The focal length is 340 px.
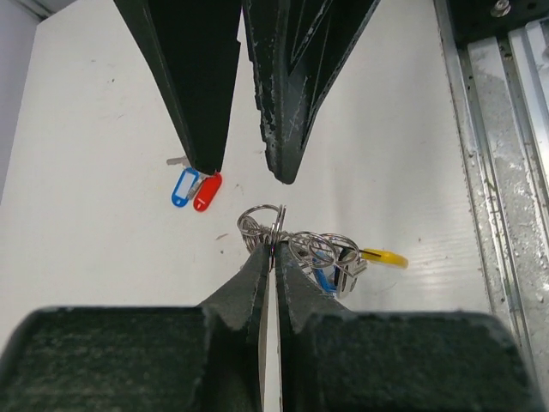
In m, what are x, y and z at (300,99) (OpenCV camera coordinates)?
(0.008, -0.036, 0.111)

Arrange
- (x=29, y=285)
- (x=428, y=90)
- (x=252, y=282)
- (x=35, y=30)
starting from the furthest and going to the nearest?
(x=35, y=30)
(x=29, y=285)
(x=428, y=90)
(x=252, y=282)

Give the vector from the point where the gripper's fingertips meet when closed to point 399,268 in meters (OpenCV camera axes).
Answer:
(0.101, 0.030, 0.123)

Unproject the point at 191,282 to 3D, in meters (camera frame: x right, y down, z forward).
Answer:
(-0.089, 0.079, 0.359)

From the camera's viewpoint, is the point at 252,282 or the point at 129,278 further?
the point at 129,278

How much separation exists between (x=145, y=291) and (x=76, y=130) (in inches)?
11.97

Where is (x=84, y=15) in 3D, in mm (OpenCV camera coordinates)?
(-343, -350, 600)

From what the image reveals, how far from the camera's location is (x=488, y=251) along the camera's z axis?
0.251 metres

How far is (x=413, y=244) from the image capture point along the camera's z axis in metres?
0.272

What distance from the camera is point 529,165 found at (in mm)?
252

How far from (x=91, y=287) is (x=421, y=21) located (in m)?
0.478

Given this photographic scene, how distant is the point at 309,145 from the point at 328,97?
5.3 centimetres

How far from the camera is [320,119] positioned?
1.103 ft

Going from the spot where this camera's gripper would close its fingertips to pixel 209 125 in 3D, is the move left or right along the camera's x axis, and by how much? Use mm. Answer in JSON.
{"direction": "left", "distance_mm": 25}

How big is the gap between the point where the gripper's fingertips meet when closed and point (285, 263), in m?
0.034

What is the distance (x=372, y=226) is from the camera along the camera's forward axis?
290 millimetres

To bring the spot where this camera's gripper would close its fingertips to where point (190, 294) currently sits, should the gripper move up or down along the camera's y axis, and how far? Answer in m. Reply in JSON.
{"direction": "down", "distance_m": 0.073}

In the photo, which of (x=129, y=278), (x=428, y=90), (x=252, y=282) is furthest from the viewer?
(x=129, y=278)

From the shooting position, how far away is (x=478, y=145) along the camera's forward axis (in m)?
0.270

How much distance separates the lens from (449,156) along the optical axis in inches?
10.85

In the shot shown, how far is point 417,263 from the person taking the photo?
0.267m

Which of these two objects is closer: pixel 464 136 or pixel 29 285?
pixel 464 136

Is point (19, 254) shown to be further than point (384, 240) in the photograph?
Yes

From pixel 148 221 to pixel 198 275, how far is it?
105 millimetres

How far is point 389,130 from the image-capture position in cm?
30.2

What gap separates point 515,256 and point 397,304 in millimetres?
92

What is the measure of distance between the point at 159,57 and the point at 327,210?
0.229 m
